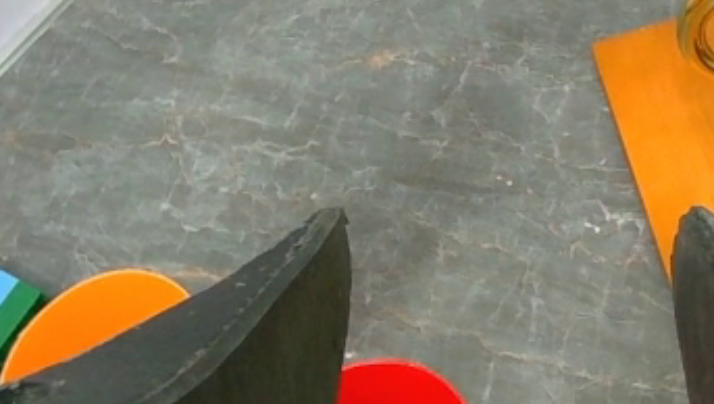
shallower of the point at (282,225) and the point at (121,57) ... The point at (282,225)
the point at (121,57) distance from the point at (282,225) ... 20.6 cm
depth of the point at (434,40) ... 59.2 cm
closer to viewer the point at (650,53) vs the point at (73,92) ... The point at (650,53)
